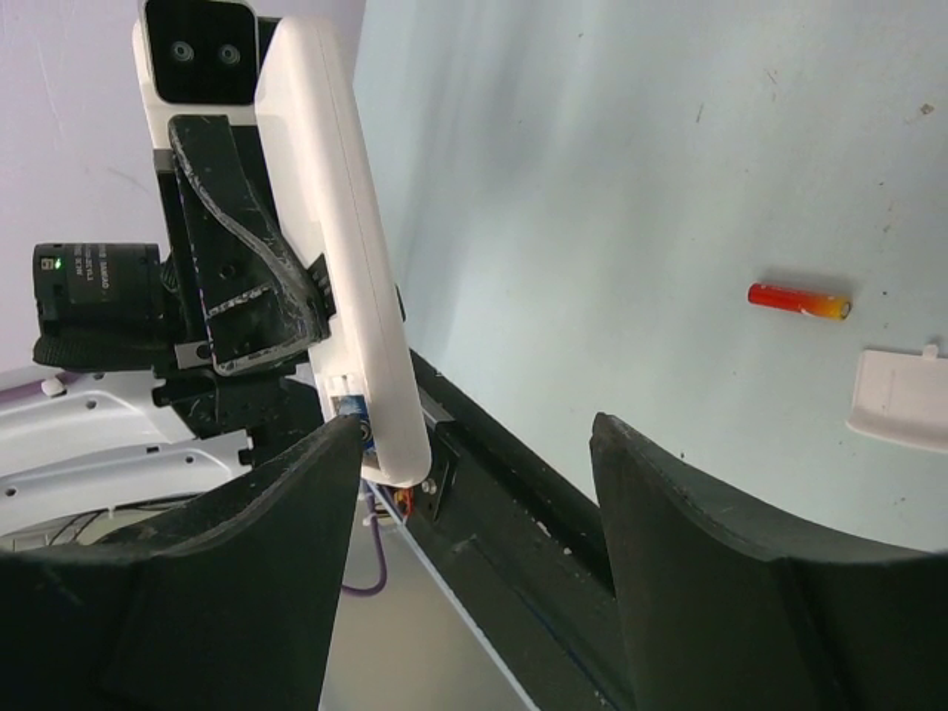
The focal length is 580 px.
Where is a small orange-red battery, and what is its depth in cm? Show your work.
Pixel: (799, 301)
Edges: (747, 294), (851, 308)
Size in pixels = sqrt((851 - 747)^2 + (308 - 294)^2) = 105 px
Real size: about 4.4 cm
Distance from the camera = focal length * real size / size in pixels = 580 * 4.4 / 105 = 24.3 cm
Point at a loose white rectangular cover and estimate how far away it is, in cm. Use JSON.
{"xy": [904, 402], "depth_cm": 23.3}
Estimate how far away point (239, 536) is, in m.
0.07
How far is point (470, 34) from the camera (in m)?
0.47
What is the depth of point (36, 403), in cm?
32.6
